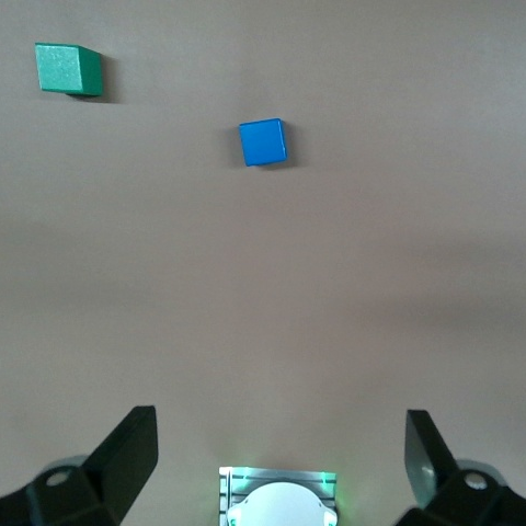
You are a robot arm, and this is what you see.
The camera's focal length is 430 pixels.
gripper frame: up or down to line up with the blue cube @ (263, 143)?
Up.
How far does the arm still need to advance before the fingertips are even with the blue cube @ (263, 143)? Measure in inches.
About 14 in.
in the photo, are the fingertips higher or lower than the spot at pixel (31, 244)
Lower.
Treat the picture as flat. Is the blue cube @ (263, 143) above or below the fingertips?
Above.
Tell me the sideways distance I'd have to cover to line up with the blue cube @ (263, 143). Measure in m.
0.05 m left.
